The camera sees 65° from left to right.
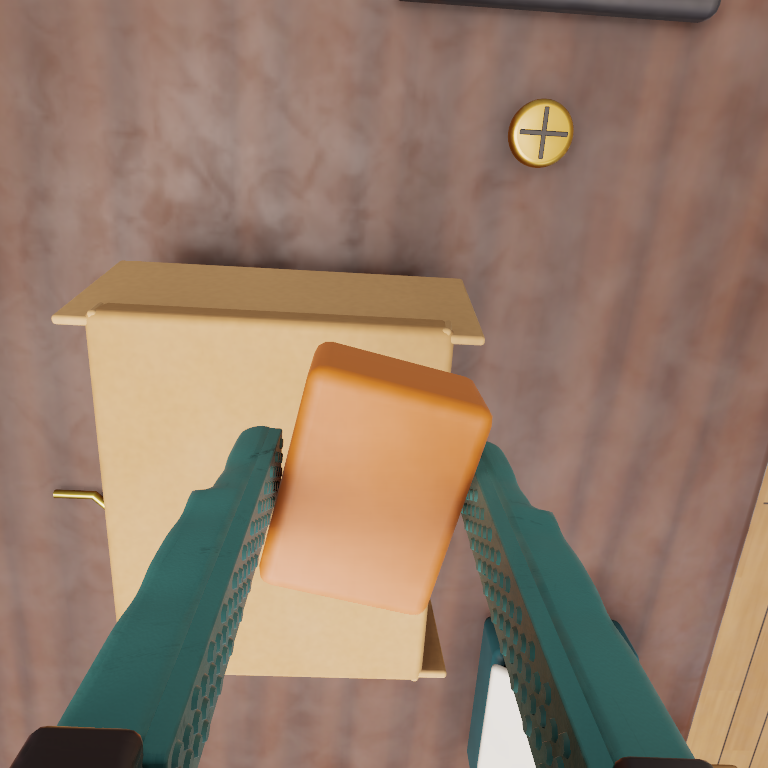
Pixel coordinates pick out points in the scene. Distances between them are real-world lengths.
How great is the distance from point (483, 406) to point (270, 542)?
0.062 meters

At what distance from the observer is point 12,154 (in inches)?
15.39

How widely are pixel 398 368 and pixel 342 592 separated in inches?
2.29

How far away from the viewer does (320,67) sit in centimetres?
37.9

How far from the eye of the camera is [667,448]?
0.471 meters

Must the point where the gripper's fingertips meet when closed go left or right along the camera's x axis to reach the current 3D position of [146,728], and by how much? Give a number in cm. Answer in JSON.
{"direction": "left", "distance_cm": 2.4}

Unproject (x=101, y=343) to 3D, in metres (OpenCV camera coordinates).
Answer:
(-0.137, -0.020, 0.288)

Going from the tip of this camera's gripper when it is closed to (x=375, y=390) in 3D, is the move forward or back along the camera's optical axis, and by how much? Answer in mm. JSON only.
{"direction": "back", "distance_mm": 32}

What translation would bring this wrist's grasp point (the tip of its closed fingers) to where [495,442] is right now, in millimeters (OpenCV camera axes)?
(91, 24, 299)

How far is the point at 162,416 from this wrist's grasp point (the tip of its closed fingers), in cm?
17.2

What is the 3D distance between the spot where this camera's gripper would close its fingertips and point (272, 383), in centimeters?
14.2

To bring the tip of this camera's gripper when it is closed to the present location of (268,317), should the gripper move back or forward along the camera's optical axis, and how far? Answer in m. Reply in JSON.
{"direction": "forward", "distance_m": 0.125}

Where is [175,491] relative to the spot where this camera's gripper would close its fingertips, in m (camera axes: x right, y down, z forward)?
(-0.106, 0.035, 0.148)

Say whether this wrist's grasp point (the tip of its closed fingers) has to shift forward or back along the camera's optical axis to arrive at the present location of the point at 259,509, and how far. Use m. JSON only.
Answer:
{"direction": "back", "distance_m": 0.041}

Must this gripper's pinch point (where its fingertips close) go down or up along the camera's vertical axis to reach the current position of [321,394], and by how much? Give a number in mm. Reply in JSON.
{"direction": "up", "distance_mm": 19}

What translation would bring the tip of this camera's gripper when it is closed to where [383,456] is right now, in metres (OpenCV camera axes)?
(0.004, -0.005, -0.028)

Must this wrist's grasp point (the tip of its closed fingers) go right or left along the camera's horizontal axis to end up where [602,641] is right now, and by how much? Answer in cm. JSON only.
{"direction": "right", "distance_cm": 3.7}

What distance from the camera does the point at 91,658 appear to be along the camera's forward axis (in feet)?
1.719

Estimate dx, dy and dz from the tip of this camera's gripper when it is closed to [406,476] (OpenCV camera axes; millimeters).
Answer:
(9, 0, -26)

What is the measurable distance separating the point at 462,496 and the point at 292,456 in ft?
0.137
